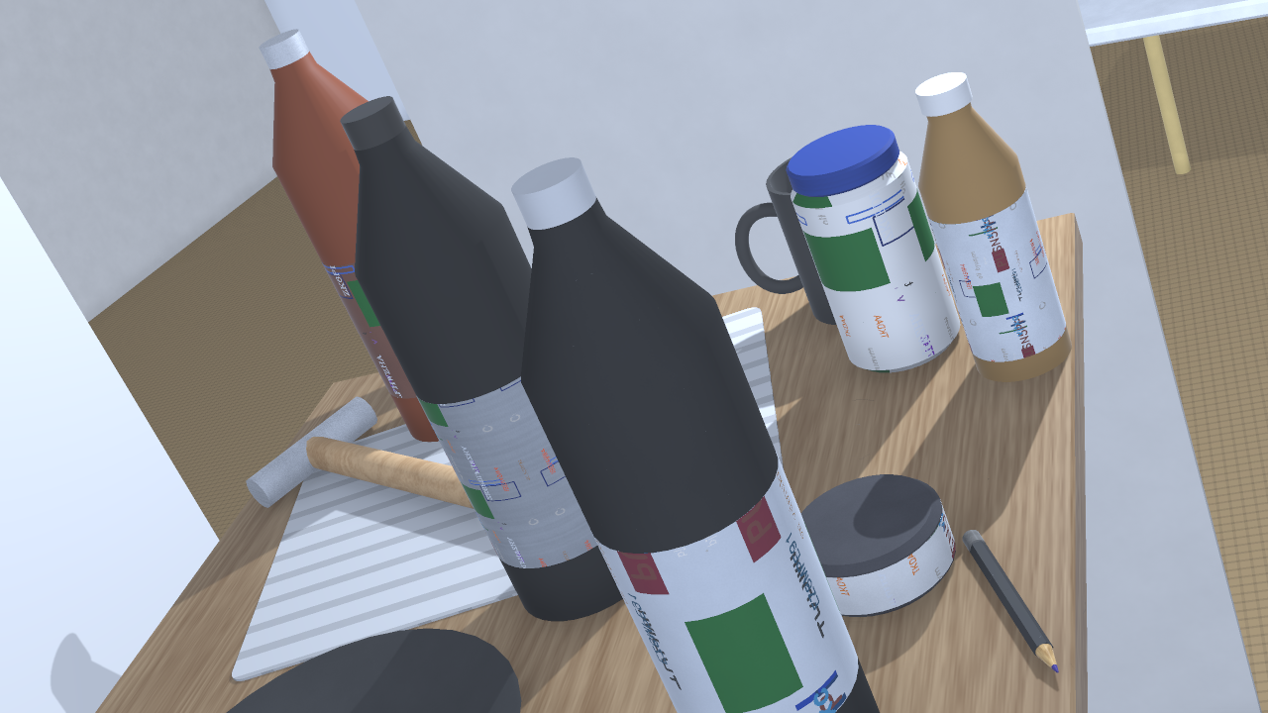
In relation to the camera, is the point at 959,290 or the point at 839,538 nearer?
the point at 839,538

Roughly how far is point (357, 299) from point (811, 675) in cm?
55.0

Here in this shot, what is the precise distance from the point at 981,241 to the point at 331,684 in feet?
1.510

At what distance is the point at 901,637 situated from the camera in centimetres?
79.6

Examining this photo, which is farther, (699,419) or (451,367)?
(451,367)

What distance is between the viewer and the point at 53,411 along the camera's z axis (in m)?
1.346

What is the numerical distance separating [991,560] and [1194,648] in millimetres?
1040

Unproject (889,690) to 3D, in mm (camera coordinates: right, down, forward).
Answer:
(124, 162, 765)

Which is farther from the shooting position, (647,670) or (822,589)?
(647,670)

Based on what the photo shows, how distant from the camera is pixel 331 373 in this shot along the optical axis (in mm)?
3676

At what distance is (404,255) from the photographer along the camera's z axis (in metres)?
0.815

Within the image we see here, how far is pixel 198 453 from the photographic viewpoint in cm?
356.4

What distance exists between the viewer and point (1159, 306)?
8.499 ft

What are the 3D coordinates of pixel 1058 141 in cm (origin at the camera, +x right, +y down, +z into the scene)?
(39.3, -20.0, 146.2)

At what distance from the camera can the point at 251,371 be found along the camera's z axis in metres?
3.882

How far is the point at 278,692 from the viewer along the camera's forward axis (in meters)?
0.932

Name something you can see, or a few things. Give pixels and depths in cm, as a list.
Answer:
- jar (873, 249): 97.5 cm

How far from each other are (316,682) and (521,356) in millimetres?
246
